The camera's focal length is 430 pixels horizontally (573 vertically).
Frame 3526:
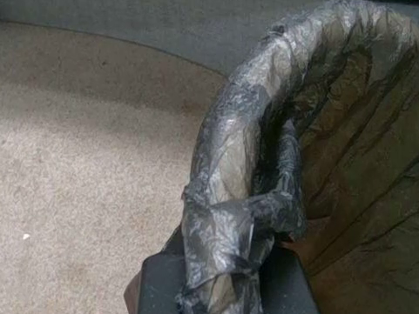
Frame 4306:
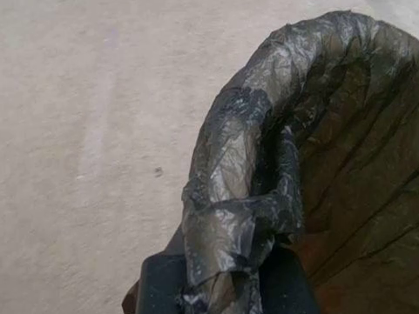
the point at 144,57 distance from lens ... 1066 millimeters
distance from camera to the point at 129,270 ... 658 millimeters
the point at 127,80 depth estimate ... 1008 millimeters
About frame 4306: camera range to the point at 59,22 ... 1219 millimeters
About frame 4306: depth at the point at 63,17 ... 1241 millimeters
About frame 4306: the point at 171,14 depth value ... 1204 millimeters
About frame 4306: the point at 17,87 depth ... 1021 millimeters
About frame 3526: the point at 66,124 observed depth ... 726 millimeters
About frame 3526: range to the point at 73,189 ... 653 millimeters
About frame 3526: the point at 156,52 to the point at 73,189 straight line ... 270 millimeters
